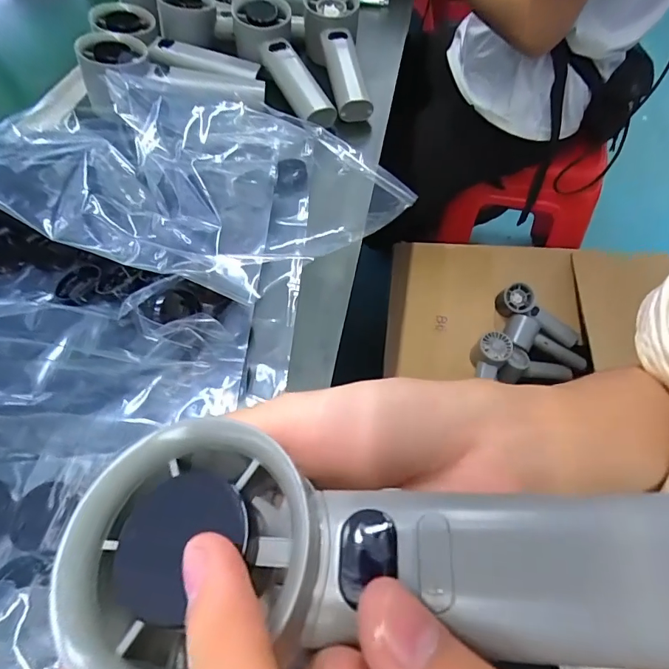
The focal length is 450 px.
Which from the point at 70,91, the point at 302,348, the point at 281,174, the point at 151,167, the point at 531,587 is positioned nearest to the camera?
the point at 531,587

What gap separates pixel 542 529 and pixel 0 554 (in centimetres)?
22.7

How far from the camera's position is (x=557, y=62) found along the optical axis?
59.3 cm

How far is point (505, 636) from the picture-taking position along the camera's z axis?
0.093m

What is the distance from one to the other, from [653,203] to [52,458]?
1.013 metres

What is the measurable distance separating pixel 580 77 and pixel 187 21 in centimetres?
55.9

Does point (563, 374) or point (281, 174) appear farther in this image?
point (563, 374)

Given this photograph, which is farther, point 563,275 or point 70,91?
point 563,275

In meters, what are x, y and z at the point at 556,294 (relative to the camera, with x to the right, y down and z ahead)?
(0.435, -0.080, 0.856)

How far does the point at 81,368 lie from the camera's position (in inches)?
10.24

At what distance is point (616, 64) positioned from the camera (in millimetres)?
651

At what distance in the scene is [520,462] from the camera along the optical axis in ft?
0.505

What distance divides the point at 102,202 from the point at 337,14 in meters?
0.339

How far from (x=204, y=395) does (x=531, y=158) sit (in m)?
0.720

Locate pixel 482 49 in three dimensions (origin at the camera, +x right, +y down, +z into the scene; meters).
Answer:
(0.239, -0.461, 0.693)

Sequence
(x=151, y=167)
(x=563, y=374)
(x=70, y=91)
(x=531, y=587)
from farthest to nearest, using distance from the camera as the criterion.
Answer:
(x=563, y=374) > (x=70, y=91) > (x=151, y=167) > (x=531, y=587)

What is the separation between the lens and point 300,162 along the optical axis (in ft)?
1.197

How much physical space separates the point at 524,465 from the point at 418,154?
2.294ft

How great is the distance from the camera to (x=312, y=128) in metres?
0.369

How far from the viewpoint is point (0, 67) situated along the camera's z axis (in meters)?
1.090

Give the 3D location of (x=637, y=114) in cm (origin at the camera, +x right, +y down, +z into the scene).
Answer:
(48.1, -34.9, 67.9)

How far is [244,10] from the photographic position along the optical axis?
0.421 metres

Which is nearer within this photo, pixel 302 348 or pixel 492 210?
pixel 302 348
